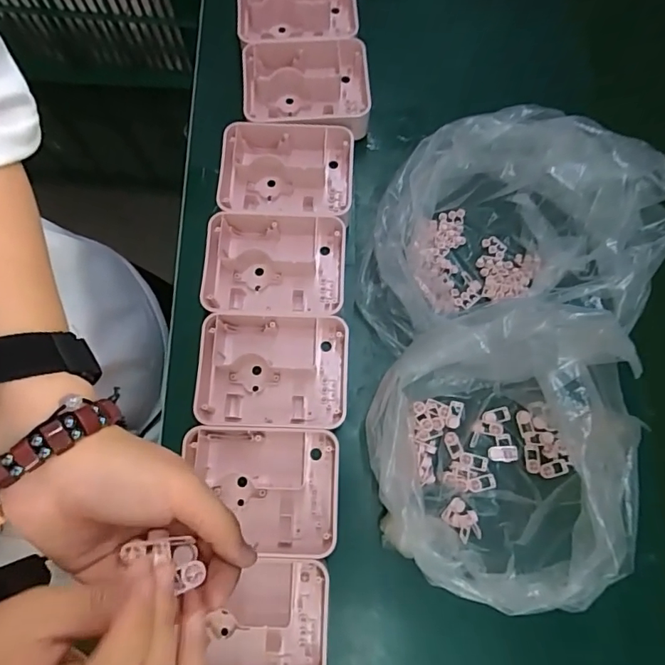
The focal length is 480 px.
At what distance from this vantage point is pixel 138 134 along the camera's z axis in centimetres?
108.8

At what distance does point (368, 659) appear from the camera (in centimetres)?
39.9

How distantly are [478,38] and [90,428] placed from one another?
0.724 metres

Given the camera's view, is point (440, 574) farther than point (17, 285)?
Yes

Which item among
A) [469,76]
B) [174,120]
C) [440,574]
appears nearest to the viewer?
[440,574]

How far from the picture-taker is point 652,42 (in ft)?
2.381

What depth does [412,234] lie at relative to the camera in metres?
0.446

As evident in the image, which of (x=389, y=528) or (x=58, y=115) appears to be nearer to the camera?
(x=389, y=528)

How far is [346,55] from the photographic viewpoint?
1.687 ft

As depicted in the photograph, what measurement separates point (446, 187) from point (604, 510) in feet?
1.007

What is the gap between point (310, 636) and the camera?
383mm

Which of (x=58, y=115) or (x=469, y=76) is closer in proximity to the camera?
(x=469, y=76)

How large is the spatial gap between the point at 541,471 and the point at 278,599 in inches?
9.71

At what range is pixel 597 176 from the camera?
0.395 meters

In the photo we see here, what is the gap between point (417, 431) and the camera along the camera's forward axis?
0.424m

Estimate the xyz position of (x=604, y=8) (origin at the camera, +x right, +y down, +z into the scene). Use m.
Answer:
(0.373, -0.445, 0.659)

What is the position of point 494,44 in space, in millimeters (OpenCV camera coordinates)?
(232, -412, 688)

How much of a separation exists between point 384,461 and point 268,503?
0.367 ft

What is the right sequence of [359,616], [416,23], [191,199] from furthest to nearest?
[416,23] > [191,199] > [359,616]

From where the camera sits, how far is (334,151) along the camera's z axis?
0.498m

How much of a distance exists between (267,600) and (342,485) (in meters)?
0.112

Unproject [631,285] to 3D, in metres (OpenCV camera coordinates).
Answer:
(0.229, -0.036, 0.368)

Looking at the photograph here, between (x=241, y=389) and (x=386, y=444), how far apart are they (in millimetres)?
146
